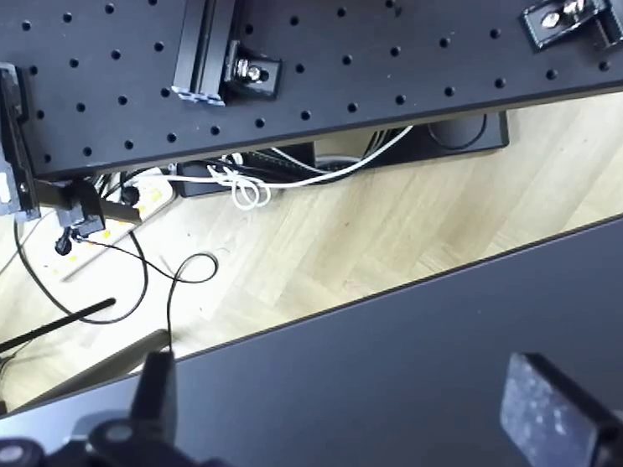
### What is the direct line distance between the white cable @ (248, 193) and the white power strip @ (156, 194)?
6.9 in

